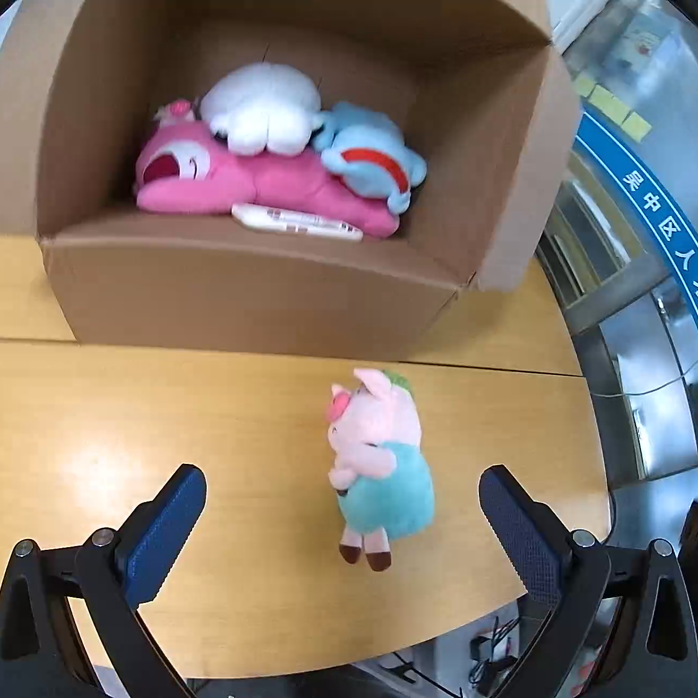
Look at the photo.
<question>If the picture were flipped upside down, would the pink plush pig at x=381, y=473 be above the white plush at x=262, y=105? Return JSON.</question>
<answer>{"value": "yes"}</answer>
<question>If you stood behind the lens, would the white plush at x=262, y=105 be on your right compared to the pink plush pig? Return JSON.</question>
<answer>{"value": "no"}</answer>
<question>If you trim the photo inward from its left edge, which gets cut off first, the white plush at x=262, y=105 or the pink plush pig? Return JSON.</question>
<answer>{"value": "the white plush"}</answer>
